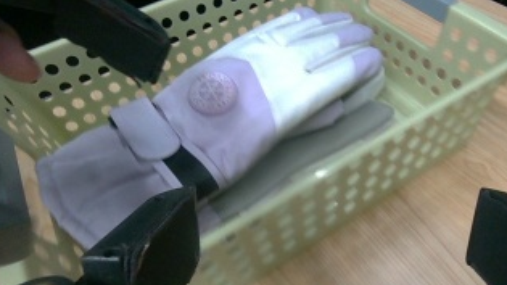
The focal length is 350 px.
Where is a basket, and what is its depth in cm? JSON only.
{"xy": [448, 74], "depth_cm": 25.7}
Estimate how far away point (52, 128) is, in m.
0.269
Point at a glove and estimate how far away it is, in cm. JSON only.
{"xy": [189, 139], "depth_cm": 20.3}
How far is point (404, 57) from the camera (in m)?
0.284
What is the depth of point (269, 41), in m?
0.238
